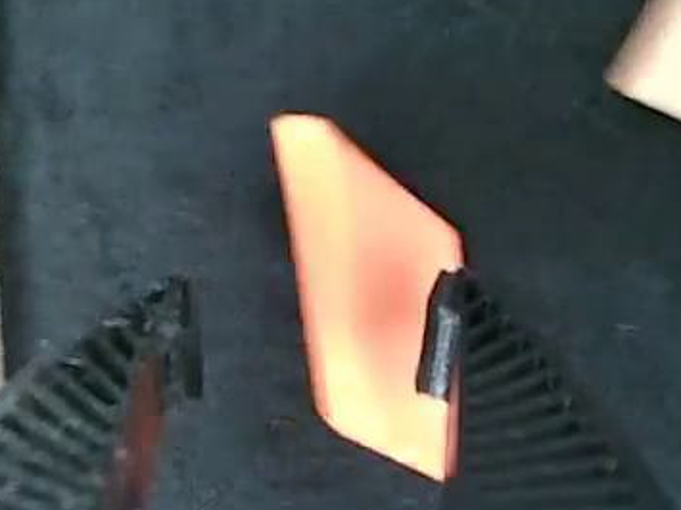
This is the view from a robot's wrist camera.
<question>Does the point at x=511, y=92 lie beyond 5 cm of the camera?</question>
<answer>yes</answer>
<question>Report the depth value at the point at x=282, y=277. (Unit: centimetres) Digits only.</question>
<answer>14.2</answer>
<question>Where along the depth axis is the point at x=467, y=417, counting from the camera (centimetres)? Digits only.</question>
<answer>10.2</answer>
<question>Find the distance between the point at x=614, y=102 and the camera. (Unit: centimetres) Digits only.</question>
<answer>13.1</answer>
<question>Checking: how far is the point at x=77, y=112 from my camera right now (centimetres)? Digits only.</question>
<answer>12.9</answer>
